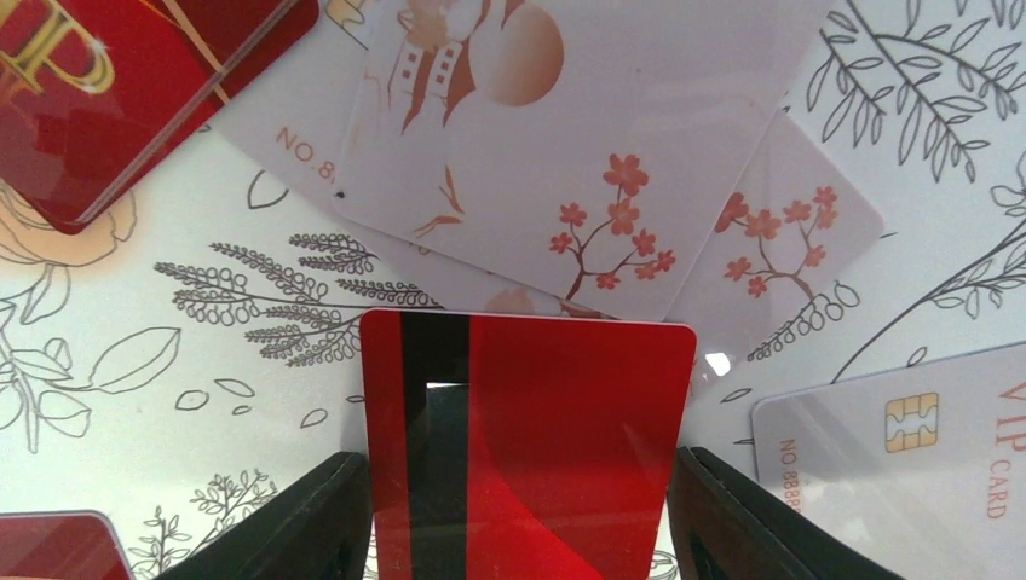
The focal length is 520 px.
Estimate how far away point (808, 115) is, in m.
0.072
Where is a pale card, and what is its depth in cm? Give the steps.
Location: (560, 120)
Edges: (372, 43), (743, 166)
Size in the image = √((743 - 372)² + (166 - 43)²) = 391 px
Actual size ≈ 5.4 cm
Distance from the camera = focal length × actual size / size in the image = 520 × 5.4 / 391 = 7.2 cm
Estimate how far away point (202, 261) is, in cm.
8.1
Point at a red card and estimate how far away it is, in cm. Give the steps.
Location: (525, 407)
Edges: (369, 445), (675, 445)
Size in the image = 675 - 369 = 306 px
Actual size ≈ 5.4 cm
Distance from the camera = focal length × actual size / size in the image = 520 × 5.4 / 306 = 9.2 cm
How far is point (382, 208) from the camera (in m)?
0.077
